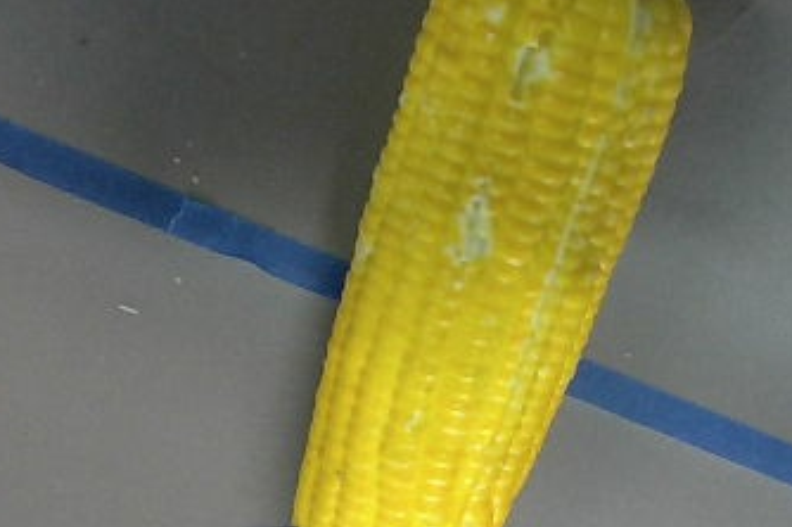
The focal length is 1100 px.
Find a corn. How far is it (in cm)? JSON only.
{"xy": [544, 81], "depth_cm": 19.0}
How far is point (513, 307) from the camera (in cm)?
19.9
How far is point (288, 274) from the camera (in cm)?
24.4
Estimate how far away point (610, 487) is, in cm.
26.0
